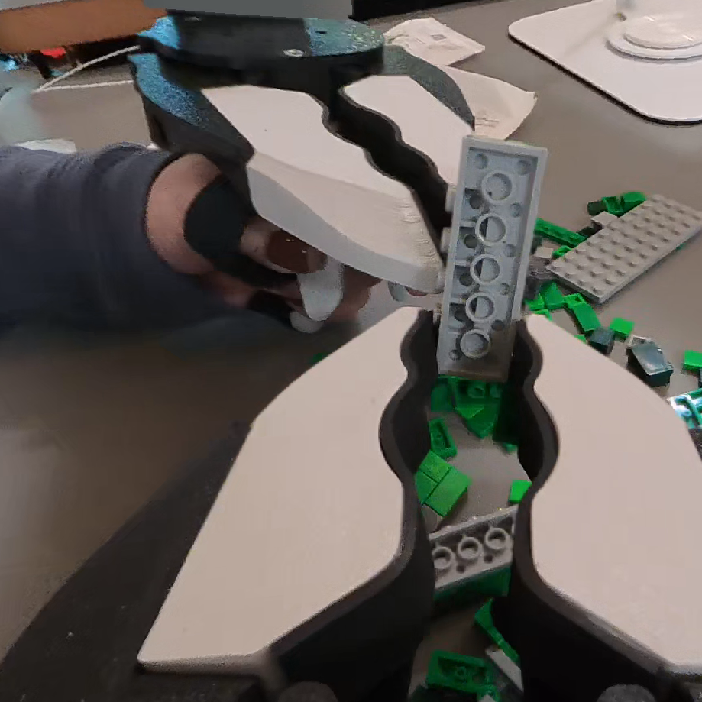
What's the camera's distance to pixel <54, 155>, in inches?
11.5 inches.
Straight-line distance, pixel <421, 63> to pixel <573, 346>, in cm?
14.3 centimetres.
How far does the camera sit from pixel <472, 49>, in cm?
46.8 centimetres.
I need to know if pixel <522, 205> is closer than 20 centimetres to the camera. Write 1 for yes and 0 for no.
1
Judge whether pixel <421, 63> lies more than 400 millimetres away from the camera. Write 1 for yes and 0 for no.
0
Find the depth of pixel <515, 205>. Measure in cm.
11.4 centimetres.
